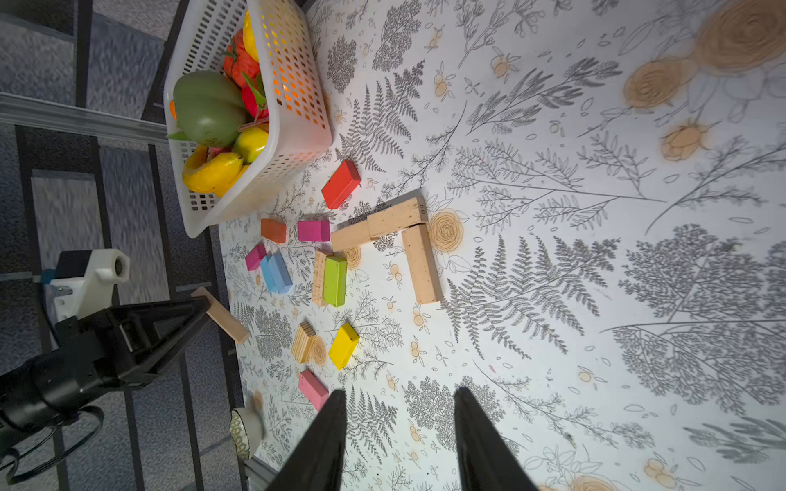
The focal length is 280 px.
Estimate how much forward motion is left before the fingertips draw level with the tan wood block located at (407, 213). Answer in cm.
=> around 21.1 centimetres
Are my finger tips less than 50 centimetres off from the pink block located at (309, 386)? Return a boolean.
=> true
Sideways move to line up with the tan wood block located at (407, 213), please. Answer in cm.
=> 0.9 centimetres right
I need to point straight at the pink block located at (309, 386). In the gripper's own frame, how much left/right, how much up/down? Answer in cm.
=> 14.1 centimetres left, 29.2 centimetres down
